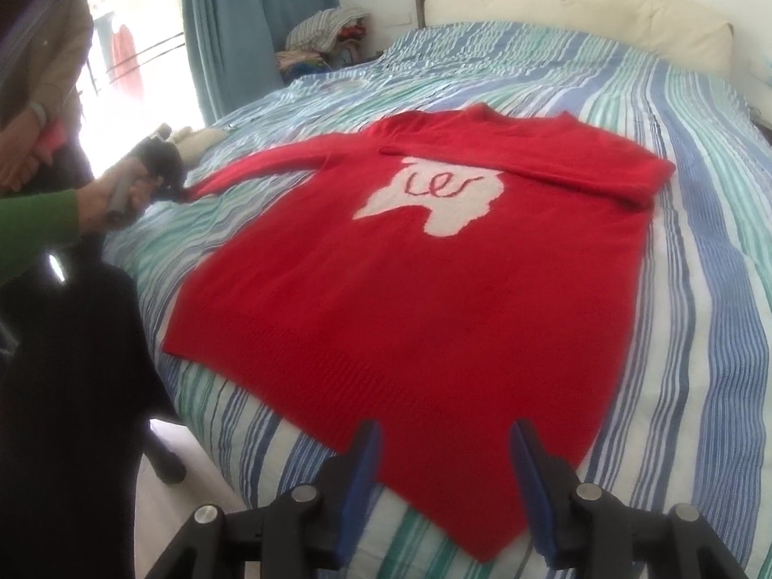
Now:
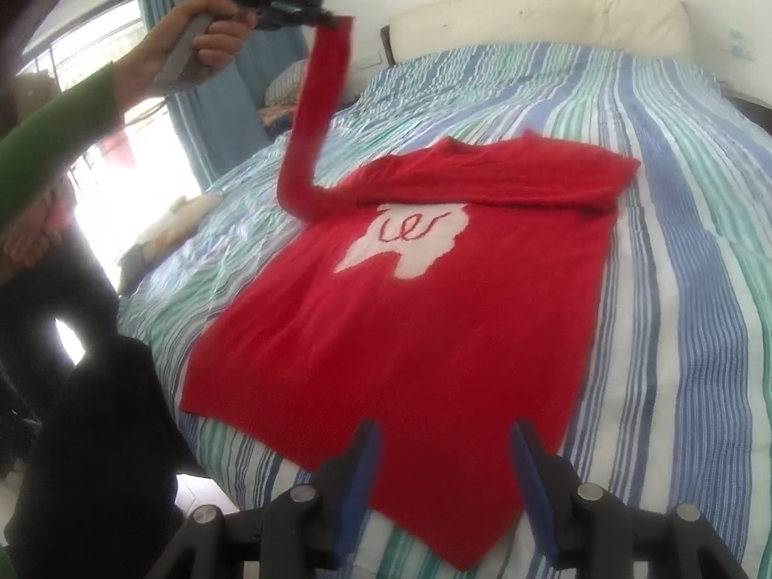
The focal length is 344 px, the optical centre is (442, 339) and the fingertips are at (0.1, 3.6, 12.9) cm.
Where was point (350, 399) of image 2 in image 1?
[365, 359]
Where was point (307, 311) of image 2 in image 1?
[319, 256]
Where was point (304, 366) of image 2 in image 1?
[311, 317]
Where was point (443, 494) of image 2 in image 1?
[467, 476]
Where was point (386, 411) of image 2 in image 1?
[407, 378]
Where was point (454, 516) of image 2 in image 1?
[477, 501]
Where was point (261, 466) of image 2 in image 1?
[254, 426]
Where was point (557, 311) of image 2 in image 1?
[594, 296]
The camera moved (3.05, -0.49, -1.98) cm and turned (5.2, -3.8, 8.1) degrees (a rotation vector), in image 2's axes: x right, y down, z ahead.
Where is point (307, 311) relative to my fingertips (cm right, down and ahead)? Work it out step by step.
In image 1: (319, 256)
Lens distortion: small
Without the rotation = (319, 256) rotated by (-5.2, 3.8, -8.1) degrees = (338, 306)
Disparity in x = 338 − 307 = 31 px
Pixels from centre = 338 − 442 = -104 px
Depth = (focal length × move right − pixels from centre × move ahead) / disparity = (344 × 3.05 − (-104) × (-1.98)) / 31 = (1049.2 − 205.92) / 31 = 843.28 / 31 = 27.2 cm
Right of the camera ≈ -11.3 cm
Down from the camera ≈ -2.4 cm
From the fingertips = (right, down, depth) − fingertips = (-11.3, -2.4, 27.2) − (0.1, 3.6, 12.9) = (-11.4, -6.0, 14.3) cm
Between the fingers? no
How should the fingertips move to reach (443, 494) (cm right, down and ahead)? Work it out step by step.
In image 1: (467, 476)
Lens distortion: small
Without the rotation = (467, 476) rotated by (-5.2, 3.8, -8.1) degrees = (514, 508)
Disparity in x = 514 − 443 = 71 px
Pixels from centre = 514 − 442 = 72 px
Depth = (focal length × move right − pixels from centre × move ahead) / disparity = (344 × 3.05 − 72 × (-1.98)) / 71 = (1049.2 − (-142.56)) / 71 = 1191.76 / 71 = 16.8 cm
Right of the camera ≈ 0.0 cm
Down from the camera ≈ 8.2 cm
From the fingertips = (right, down, depth) − fingertips = (0.0, 8.2, 16.8) − (0.1, 3.6, 12.9) = (-0.1, 4.6, 3.9) cm
Between the fingers? no
